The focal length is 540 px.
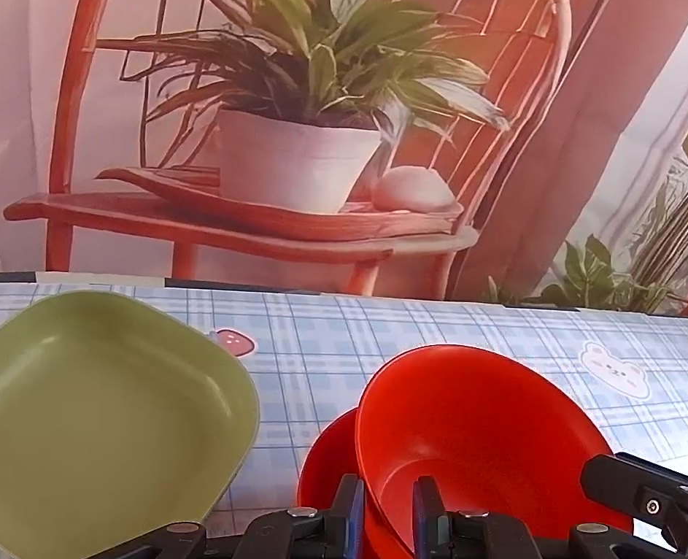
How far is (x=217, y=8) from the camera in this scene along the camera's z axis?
0.361m

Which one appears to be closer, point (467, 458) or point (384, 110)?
point (467, 458)

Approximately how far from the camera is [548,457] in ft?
0.655

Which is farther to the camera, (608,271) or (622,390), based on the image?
(608,271)

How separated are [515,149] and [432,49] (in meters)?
0.147

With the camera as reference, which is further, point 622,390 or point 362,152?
point 362,152

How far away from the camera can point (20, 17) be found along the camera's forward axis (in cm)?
32.0

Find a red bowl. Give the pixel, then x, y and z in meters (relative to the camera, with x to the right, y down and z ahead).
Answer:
(468,440), at (0.048, 0.062, 0.202)

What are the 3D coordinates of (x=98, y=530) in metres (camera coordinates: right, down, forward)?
(-0.110, 0.105, 0.202)

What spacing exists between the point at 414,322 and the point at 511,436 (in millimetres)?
178

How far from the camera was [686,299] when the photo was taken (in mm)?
704

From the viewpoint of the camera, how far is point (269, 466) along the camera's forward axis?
255 millimetres

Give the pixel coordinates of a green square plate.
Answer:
[88,426]

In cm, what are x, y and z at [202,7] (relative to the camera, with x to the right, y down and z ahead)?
(-10.5, -20.2, 35.8)

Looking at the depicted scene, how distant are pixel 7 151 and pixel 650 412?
557 millimetres

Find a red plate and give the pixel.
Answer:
(329, 470)

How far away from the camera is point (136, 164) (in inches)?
17.05

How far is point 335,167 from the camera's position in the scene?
0.471 metres

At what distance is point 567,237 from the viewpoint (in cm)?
60.2

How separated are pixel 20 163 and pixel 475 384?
407 mm
